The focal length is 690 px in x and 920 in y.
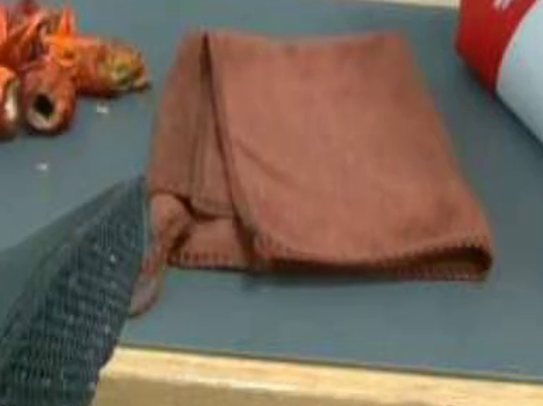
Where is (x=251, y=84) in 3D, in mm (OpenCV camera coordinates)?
(-10, -51, 398)

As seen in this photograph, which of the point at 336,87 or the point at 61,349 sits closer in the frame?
the point at 61,349

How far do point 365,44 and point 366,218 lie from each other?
15.7cm

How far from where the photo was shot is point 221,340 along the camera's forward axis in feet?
0.850

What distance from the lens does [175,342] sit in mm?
260

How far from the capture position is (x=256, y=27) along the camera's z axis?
21.06 inches

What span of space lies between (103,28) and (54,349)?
44.4 cm

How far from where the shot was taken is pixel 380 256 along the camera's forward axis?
0.926 feet

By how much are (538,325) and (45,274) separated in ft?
0.715

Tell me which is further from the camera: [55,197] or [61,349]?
[55,197]

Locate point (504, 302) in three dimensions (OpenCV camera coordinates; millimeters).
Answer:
(96, 31, 274)

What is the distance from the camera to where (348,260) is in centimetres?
28.0

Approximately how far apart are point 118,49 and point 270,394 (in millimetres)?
244

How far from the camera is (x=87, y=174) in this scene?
0.352m

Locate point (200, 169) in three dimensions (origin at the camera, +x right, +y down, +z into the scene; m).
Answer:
(-0.032, -0.012, 0.335)

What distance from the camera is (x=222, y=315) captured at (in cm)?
27.0

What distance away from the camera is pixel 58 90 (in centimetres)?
37.4

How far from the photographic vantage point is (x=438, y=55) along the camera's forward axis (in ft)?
1.625

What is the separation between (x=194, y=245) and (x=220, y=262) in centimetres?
1.4
